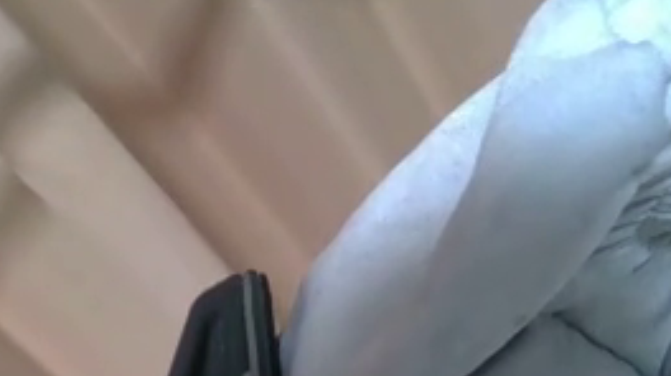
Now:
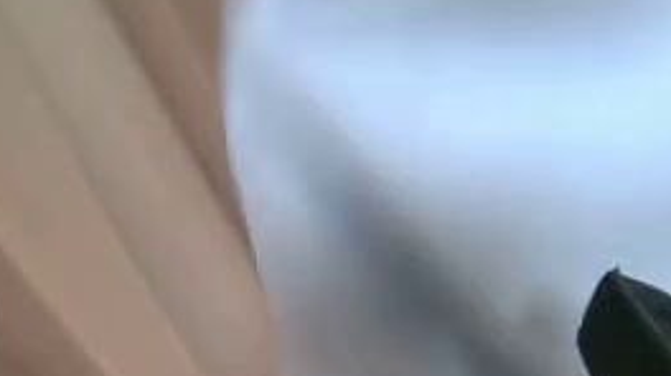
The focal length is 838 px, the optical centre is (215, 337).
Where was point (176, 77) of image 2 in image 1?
[255, 241]
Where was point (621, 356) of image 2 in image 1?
on the gripper
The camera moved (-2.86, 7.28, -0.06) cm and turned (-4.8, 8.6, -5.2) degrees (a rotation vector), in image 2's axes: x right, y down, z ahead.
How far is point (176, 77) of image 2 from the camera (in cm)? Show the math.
Same point in image 1: (255, 241)
Lens distortion: small
Corrected for the turn = (255, 241) rotated by (4.8, -8.6, 5.2) degrees = (141, 167)
Shift in y = 167 − 77 = 90 px
Pixels from centre = 167 − 337 = -170 px
Depth = (focal length × move down − pixels from centre × move ahead) / shift = (838 × 7.28 − (-170) × (-0.06)) / 90 = (6100.64 − 10.2) / 90 = 6090.44 / 90 = 67.7 cm
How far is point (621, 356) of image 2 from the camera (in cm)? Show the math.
Same point in image 1: it moves with the camera, so can't triangulate
Estimated depth ≈ 15.4 cm
